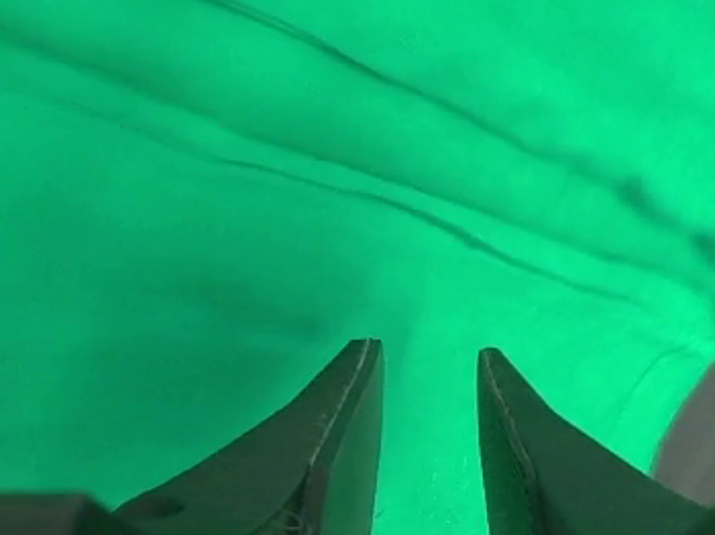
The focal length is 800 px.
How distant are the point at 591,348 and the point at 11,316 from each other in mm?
155

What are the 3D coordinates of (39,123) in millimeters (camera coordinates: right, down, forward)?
(-51, -24, 135)

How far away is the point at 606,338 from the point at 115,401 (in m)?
0.140

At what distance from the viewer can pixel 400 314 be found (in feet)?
0.614

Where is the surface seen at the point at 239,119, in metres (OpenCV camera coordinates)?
(-0.021, -0.027, 0.150)

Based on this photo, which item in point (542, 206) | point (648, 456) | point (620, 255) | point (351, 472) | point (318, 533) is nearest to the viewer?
point (318, 533)

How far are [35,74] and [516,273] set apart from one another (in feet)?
0.393

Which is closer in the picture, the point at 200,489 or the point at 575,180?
the point at 200,489

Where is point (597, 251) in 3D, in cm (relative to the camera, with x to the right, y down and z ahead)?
(6.6, -0.4, 21.3)

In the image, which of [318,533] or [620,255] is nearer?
[318,533]

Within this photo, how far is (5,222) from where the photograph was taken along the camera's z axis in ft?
0.453

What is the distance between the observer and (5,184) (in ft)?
0.446

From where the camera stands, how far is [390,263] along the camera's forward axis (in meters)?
0.180

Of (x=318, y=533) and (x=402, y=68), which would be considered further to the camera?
(x=402, y=68)

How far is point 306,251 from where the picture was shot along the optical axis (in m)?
0.166

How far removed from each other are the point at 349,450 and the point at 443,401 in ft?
0.352

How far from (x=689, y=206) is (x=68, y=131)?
0.530 ft

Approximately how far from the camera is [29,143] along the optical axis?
13.5 cm

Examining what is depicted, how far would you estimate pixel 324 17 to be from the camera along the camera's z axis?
15.1cm

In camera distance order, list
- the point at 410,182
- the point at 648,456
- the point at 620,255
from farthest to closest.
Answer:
the point at 648,456
the point at 620,255
the point at 410,182

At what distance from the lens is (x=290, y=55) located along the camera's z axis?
0.152 meters

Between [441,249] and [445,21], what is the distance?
52mm

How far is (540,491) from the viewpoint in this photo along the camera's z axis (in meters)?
0.080
